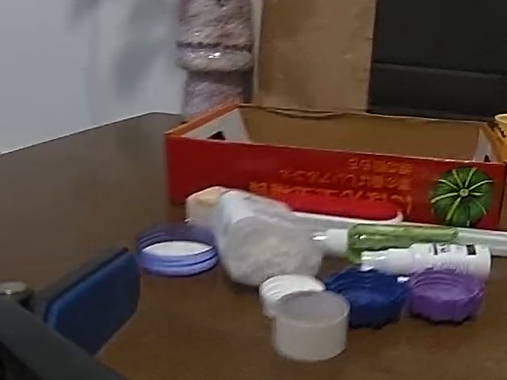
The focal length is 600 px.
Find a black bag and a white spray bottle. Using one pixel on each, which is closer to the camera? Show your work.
Black bag: pixel (460, 24), depth ≈ 83.5 cm
White spray bottle: pixel (434, 260), depth ≈ 42.0 cm
Depths: 42.0 < 83.5
Closer to the camera: white spray bottle
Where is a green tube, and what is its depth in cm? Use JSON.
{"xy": [390, 238], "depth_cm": 45.2}
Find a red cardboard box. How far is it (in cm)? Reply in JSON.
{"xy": [334, 176], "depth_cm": 53.8}
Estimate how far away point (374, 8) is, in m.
0.906
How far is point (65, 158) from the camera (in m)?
0.709
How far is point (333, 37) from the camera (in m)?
0.931
